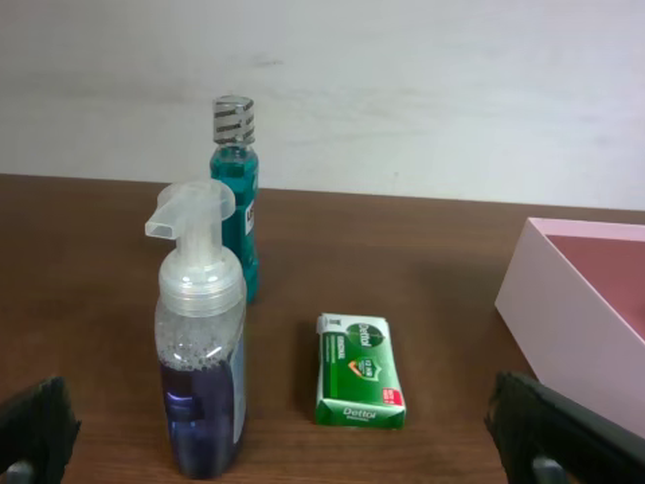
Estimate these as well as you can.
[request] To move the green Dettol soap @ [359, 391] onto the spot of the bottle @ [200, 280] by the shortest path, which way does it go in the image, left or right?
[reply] Left.
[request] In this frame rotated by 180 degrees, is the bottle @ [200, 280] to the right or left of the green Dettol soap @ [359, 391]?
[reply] Right.
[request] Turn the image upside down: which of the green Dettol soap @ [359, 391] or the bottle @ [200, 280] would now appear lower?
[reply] The bottle.
